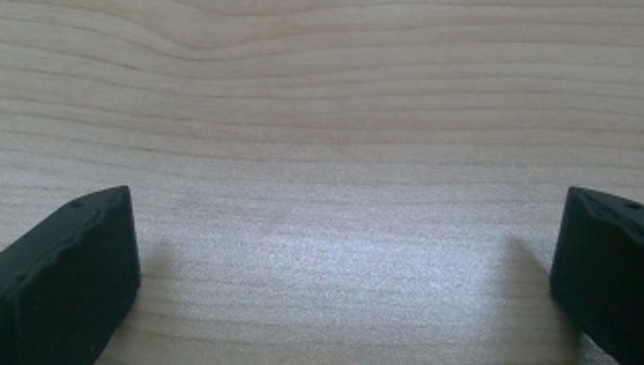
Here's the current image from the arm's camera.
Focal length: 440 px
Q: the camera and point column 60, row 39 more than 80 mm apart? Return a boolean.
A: true
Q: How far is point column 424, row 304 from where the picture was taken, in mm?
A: 101 mm
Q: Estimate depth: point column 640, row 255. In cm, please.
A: 7 cm
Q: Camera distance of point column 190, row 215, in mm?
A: 107 mm
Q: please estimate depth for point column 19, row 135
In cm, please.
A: 12 cm
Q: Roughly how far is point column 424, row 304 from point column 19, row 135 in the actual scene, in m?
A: 0.11 m
